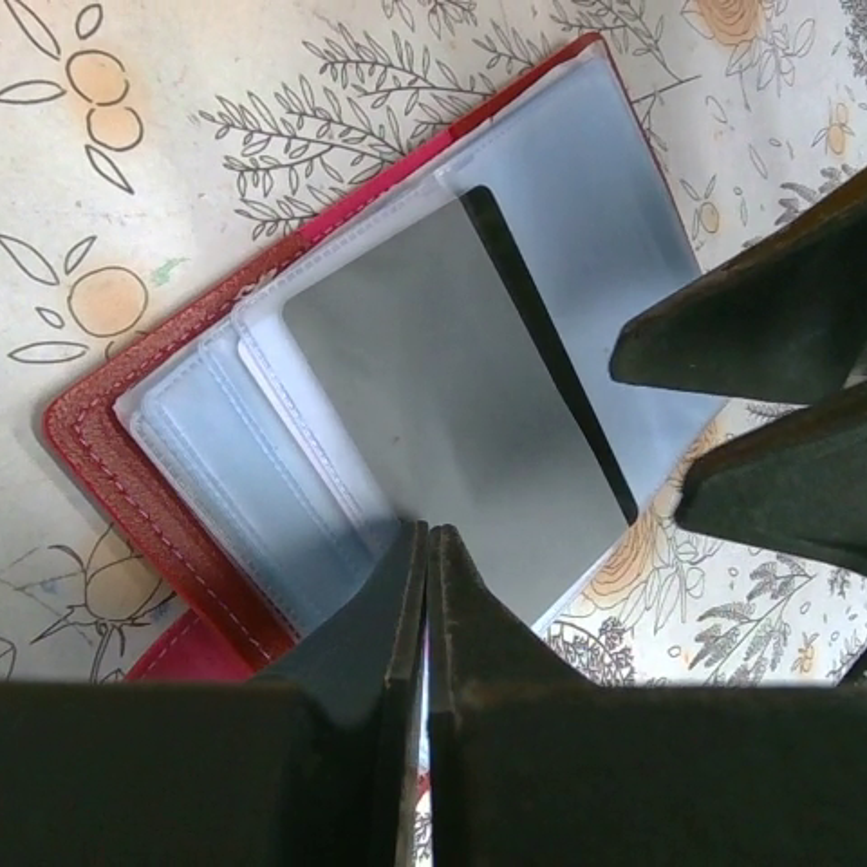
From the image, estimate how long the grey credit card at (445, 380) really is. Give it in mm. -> ~85 mm
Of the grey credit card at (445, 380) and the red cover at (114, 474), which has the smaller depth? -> the red cover
